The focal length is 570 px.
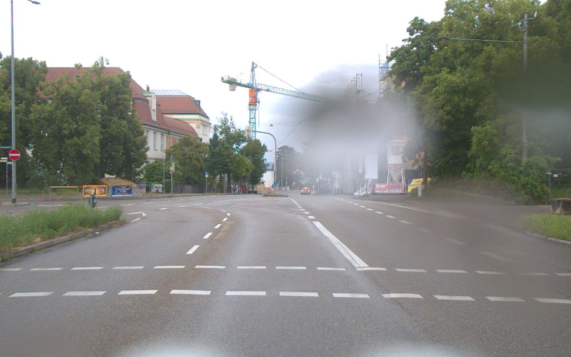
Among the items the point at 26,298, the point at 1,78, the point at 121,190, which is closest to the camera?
the point at 26,298

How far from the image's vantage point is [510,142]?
34.5 meters

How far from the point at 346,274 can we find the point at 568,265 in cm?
466

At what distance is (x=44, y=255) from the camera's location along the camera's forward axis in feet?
38.0

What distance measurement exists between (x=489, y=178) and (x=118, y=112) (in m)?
38.7

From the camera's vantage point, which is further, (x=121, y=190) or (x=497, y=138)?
(x=121, y=190)

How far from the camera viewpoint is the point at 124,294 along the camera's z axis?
7.44 metres

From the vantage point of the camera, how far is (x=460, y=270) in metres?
9.76

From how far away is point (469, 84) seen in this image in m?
38.0

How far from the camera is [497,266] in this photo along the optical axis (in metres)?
10.5

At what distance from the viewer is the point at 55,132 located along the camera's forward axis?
48.7m

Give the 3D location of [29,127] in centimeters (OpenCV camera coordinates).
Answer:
(-2528, -481, 5603)

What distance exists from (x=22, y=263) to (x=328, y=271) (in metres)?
6.57

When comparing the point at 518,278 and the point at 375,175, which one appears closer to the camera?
the point at 518,278

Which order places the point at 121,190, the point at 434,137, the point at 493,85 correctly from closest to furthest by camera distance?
the point at 493,85 < the point at 434,137 < the point at 121,190

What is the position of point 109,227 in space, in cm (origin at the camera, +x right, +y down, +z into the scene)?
(-544, 145, 1754)

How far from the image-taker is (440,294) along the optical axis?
25.3 feet

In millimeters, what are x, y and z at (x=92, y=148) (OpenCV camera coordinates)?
(-17723, -2615, 51906)

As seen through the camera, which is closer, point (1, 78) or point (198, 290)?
point (198, 290)

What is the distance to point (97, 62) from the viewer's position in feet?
189

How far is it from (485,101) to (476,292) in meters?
31.9

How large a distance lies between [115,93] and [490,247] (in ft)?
167

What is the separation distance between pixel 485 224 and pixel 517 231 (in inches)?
86.3
